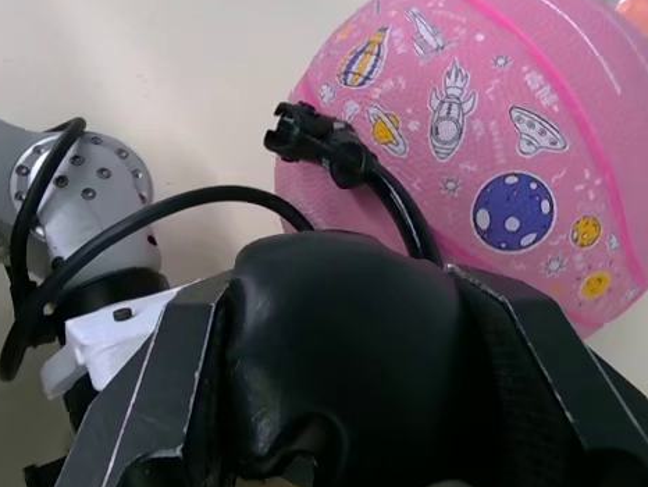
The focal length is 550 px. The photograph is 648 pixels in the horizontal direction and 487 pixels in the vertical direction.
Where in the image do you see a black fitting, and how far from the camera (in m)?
[314,132], 0.178 m

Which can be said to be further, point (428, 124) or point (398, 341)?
point (428, 124)

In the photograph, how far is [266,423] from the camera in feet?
0.21

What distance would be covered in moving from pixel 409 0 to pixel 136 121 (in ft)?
0.78

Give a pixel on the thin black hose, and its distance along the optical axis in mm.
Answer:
(397, 209), 163 mm

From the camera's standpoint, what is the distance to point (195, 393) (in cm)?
6.2

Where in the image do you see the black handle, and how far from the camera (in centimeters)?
[339,368], 6.8 centimeters

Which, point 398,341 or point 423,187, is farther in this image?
point 423,187

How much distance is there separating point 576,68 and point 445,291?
0.465ft

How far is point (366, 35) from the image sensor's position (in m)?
0.21

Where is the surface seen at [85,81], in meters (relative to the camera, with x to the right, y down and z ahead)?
(-0.182, -0.124, 0.405)

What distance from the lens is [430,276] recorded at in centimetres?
8.3

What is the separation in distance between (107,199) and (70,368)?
0.08 meters

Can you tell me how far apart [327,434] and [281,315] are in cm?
1.6

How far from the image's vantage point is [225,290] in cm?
8.1

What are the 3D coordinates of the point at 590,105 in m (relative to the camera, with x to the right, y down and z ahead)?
(0.089, -0.046, 0.186)

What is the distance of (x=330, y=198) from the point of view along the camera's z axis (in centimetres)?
19.7

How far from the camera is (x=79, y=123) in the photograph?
23.1 cm

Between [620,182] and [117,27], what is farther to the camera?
[117,27]

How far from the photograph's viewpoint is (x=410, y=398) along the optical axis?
2.72 inches
